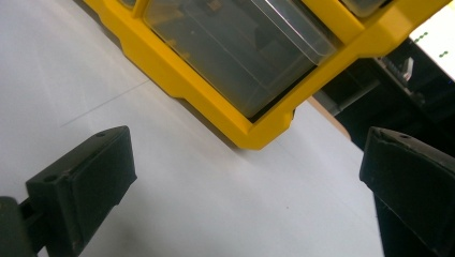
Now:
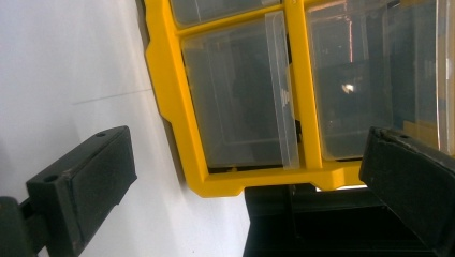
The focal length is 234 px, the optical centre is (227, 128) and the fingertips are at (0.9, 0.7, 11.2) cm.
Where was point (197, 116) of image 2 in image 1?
[208, 79]
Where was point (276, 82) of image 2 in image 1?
out of view
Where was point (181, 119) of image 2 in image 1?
[191, 90]
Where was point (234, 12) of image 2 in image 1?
out of view
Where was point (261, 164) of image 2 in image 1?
[296, 79]
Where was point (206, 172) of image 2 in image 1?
[248, 124]
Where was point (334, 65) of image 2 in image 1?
out of view
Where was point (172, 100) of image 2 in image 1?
[169, 77]
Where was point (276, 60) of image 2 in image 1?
out of view
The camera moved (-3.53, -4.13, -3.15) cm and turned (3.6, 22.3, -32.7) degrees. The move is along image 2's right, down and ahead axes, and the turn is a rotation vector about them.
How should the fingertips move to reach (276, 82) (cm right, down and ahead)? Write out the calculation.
In image 1: out of view, so can't triangulate
Depth ≈ 16.1 cm
Right of the camera = (x - centre x) · depth / focal length = (276 - 227) · 16.1 / 234 = 3.4 cm
Down from the camera = (y - centre y) · depth / focal length = (82 - 128) · 16.1 / 234 = -3.2 cm
From the fingertips = (right, down, depth) - fingertips = (3.4, -3.2, 16.1) - (0.9, 0.7, 11.2) = (2.5, -3.9, 4.9) cm
Between the fingers? no
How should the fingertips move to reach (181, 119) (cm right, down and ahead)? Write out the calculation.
In image 1: (191, 90)
Lens distortion: small
Corrected for the turn = (191, 90) rotated by (-3.6, -22.3, 32.7) degrees = (120, 58)
Parallax in x = 120 - 181 = -61 px
Pixels from centre = 120 - 227 = -107 px
Depth = (focal length · move right - pixels from centre · move ahead) / parallax = (234 · (-3.53) - (-107) · (-3.15)) / (-61) = (-826.02 - 337.05) / (-61) = -1163.07 / (-61) = 19.1 cm
Right of the camera = (x - centre x) · depth / focal length = (181 - 227) · 19.1 / 234 = -3.8 cm
Down from the camera = (y - centre y) · depth / focal length = (119 - 128) · 19.1 / 234 = -0.7 cm
From the fingertips = (right, down, depth) - fingertips = (-3.8, -0.7, 19.1) - (0.9, 0.7, 11.2) = (-4.7, -1.4, 7.9) cm
Between the fingers? no
